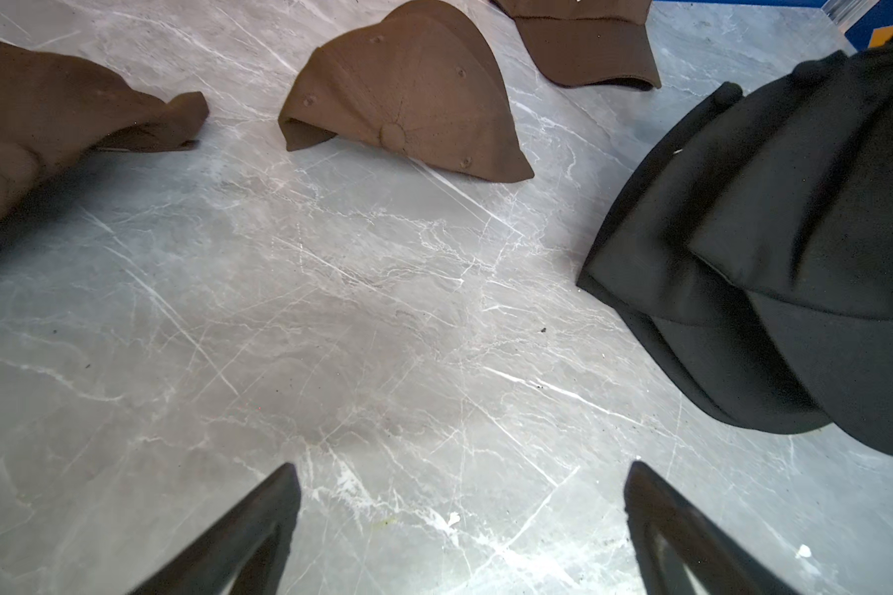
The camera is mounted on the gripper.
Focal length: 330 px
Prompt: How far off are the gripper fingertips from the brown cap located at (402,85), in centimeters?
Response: 21.0 cm.

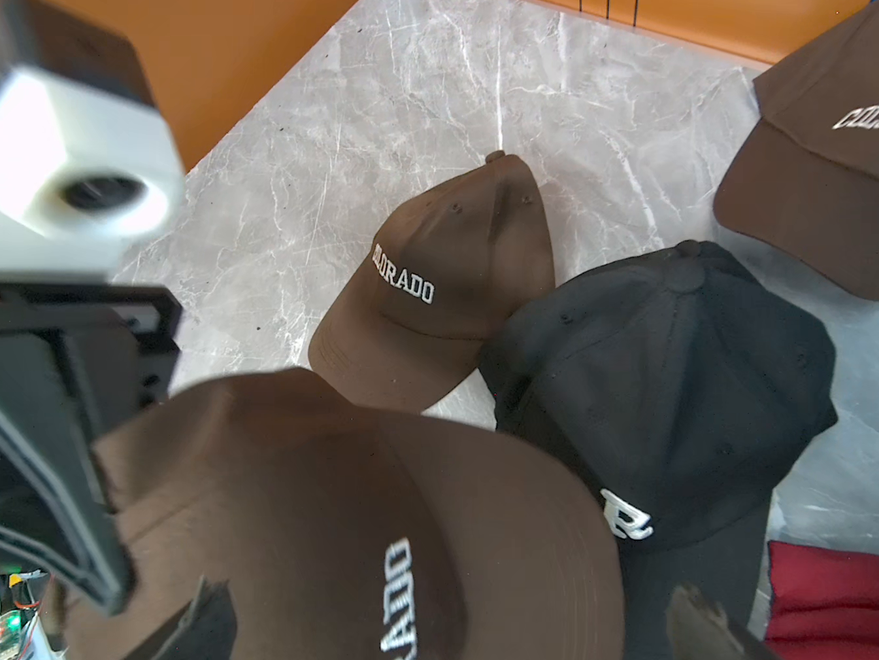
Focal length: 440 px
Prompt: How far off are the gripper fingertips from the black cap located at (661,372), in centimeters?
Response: 15.3 cm.

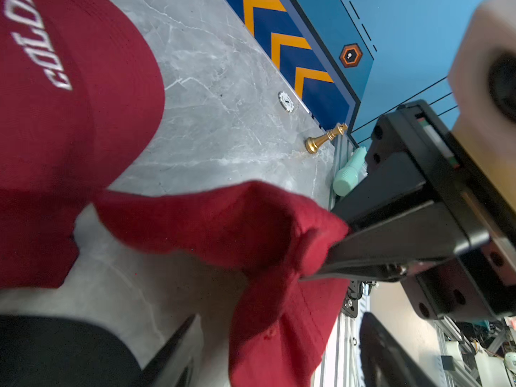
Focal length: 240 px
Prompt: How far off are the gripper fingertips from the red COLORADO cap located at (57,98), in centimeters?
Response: 16.4 cm.

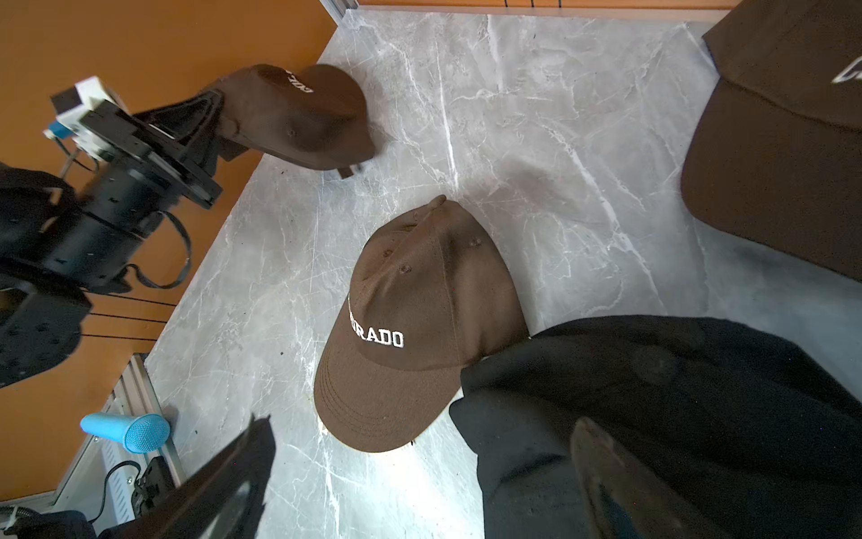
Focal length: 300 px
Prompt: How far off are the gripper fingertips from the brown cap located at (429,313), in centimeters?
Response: 16.0 cm.

